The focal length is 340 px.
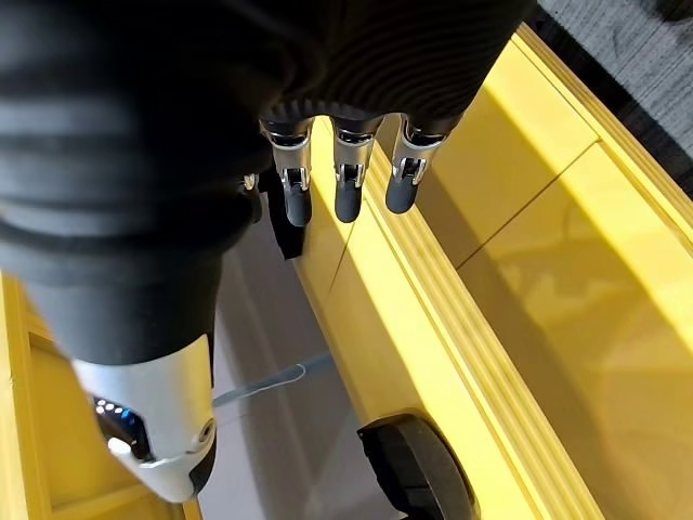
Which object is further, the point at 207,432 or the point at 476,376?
the point at 476,376

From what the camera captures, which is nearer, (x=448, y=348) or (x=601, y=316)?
(x=448, y=348)

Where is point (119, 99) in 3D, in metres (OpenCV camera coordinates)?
(-0.026, -0.022, 0.042)

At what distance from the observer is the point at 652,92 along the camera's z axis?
0.480 meters

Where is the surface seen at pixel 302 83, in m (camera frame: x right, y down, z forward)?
(-0.005, -0.036, 0.065)

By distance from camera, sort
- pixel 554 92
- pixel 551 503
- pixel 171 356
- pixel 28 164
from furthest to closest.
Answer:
pixel 554 92 → pixel 551 503 → pixel 171 356 → pixel 28 164

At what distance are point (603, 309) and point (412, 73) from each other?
52.2 cm

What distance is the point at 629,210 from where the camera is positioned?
39.0cm

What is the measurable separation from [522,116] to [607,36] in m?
0.214

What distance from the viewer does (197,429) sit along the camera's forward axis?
0.077 meters

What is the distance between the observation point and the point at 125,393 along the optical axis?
0.065 metres

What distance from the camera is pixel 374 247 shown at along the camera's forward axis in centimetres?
30.4

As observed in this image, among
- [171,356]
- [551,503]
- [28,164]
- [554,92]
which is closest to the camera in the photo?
[28,164]

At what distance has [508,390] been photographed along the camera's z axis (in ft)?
0.746

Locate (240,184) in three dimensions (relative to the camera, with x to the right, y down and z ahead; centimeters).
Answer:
(-1.7, -1.8, 6.5)

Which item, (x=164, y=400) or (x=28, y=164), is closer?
(x=28, y=164)

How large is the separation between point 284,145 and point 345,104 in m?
0.061

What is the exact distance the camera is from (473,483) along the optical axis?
0.263 metres

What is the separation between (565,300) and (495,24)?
0.543m

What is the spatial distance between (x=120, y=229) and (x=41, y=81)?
0.062ft

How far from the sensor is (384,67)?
0.076m

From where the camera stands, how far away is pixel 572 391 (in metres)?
0.549

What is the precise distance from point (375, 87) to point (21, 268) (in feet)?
0.254
